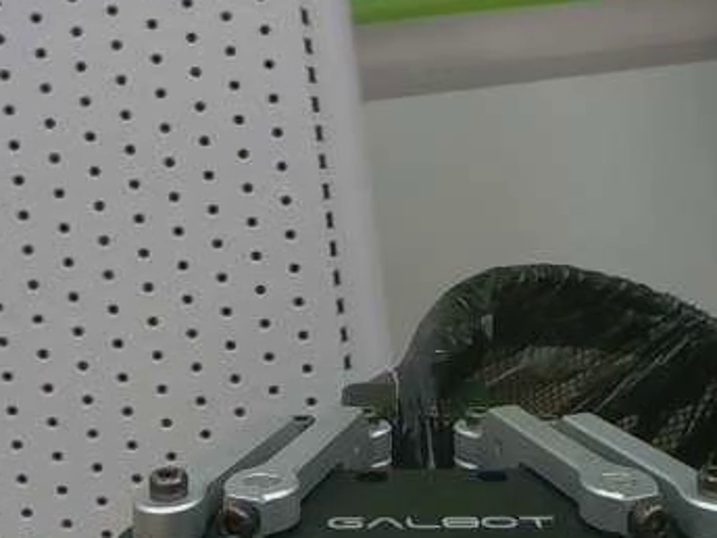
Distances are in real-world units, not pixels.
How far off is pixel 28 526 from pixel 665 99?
2.651 feet

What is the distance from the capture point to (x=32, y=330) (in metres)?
0.384

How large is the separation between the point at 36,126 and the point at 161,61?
0.064 meters

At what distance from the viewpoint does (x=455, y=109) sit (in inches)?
35.94

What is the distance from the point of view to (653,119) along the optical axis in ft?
3.067

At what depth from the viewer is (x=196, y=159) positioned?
0.383 meters

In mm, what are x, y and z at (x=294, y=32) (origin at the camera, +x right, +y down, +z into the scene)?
(-30, -112, 382)

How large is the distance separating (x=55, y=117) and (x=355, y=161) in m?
0.141

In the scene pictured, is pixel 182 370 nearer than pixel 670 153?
Yes

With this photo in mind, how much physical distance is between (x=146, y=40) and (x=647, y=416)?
269mm

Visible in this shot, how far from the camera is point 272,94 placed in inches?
15.18

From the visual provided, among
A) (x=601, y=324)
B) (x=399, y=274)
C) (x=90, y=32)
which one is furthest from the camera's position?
(x=399, y=274)

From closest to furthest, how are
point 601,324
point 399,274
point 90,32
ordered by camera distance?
1. point 601,324
2. point 90,32
3. point 399,274

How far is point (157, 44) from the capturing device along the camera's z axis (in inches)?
14.81

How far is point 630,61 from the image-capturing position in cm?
92.5

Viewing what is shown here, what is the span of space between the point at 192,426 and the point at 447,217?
57.5 cm

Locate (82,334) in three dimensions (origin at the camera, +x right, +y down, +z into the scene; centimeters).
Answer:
(-12.9, 3.0, 38.7)

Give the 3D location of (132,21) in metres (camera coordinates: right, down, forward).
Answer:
(-0.105, -0.114, 0.374)

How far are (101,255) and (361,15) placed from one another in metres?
0.583

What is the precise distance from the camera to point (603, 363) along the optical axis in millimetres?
303

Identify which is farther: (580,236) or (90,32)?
(580,236)

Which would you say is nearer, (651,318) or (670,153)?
(651,318)

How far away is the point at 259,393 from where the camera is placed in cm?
39.7
